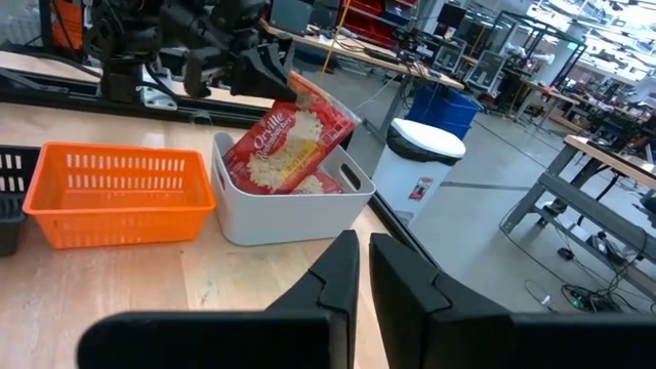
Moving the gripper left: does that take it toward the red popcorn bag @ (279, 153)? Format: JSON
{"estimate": true}

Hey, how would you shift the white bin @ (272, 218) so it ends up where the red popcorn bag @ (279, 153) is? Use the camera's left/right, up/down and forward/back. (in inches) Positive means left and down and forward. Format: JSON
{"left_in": -0.1, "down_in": -3.0, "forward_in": 1.5}

